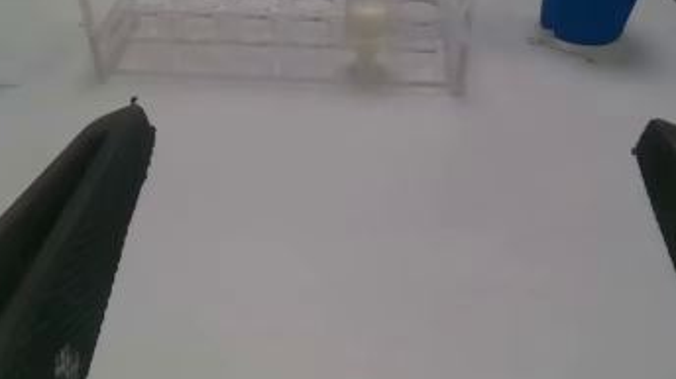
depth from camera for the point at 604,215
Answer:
~33.1 cm
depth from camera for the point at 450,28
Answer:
~39.2 cm
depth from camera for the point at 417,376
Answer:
~26.1 cm
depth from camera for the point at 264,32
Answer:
~38.9 cm
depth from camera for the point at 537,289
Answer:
~29.5 cm
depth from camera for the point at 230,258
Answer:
~30.5 cm
